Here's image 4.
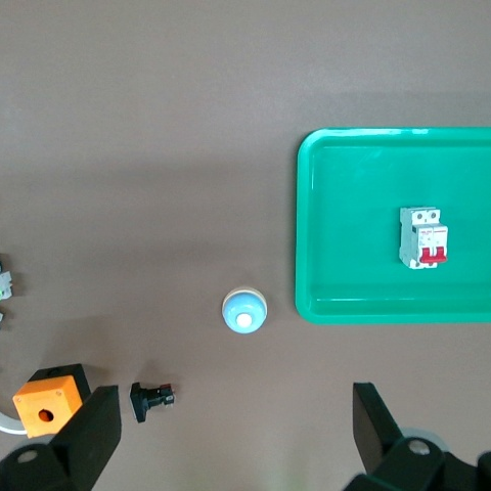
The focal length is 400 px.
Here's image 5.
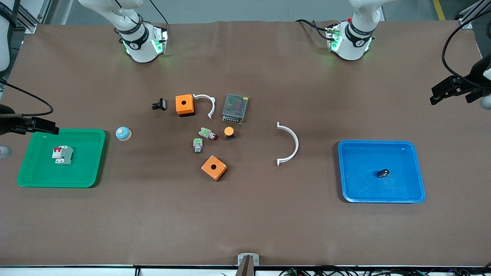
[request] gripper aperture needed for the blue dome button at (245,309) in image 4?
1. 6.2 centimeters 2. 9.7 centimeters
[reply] 1
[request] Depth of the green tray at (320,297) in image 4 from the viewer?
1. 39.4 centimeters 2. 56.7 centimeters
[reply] 2
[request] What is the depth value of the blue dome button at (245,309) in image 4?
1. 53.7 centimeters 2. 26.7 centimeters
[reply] 1
